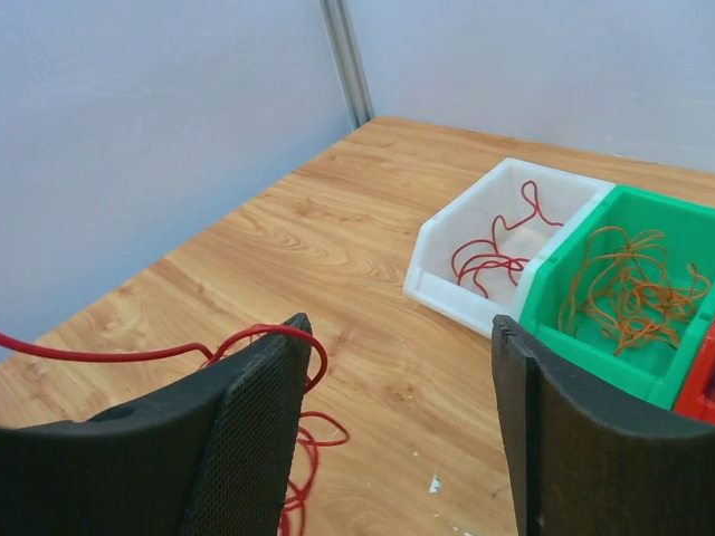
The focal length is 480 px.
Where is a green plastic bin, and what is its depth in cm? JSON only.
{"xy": [713, 235], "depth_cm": 39.4}
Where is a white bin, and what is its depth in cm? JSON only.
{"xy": [572, 194], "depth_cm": 46.6}
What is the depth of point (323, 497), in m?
0.35
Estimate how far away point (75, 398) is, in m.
0.46
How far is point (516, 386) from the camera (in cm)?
10.9
